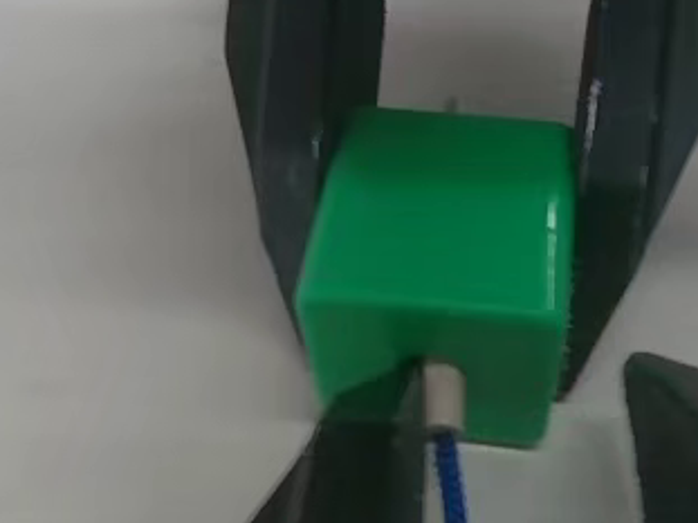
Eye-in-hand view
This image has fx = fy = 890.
Depth to pixel (353, 324), please.
=> 9.8 centimeters.
What distance is pixel (230, 23) from the camera at?
=> 10.9 centimeters.
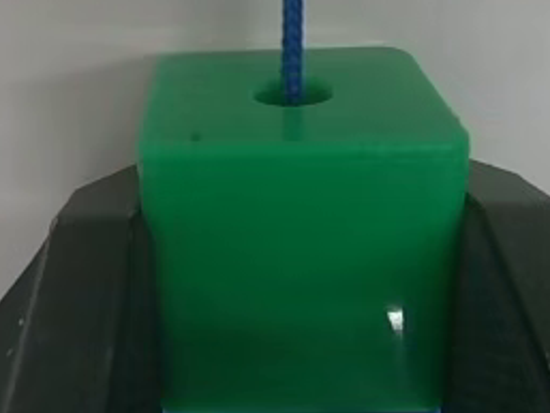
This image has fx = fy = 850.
Depth to the green block located at (300, 225), please.
=> 7.7 centimeters.
What distance is pixel (362, 212) from the camera at?
=> 7.6 centimeters.
